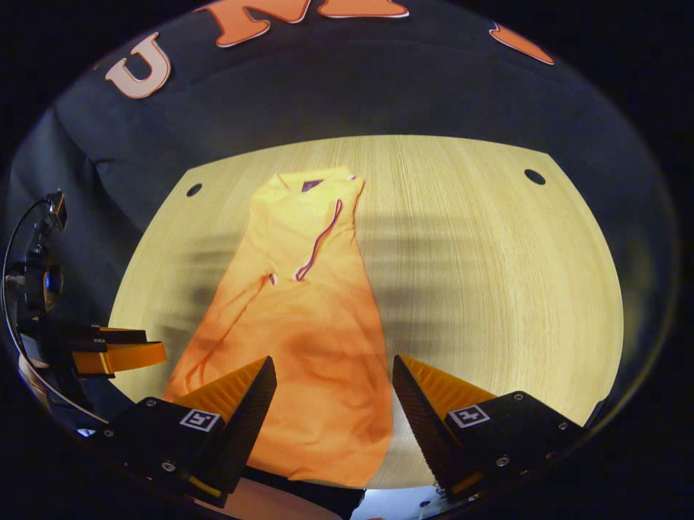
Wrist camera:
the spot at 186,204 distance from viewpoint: 47.8 centimeters.
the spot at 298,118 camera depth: 43.9 centimeters.
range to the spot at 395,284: 28.3 centimeters.
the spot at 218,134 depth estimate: 47.0 centimeters.
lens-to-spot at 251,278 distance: 29.6 centimeters.
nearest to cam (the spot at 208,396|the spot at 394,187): The spot at 208,396.
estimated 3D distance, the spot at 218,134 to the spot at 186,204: 23.5 centimeters.
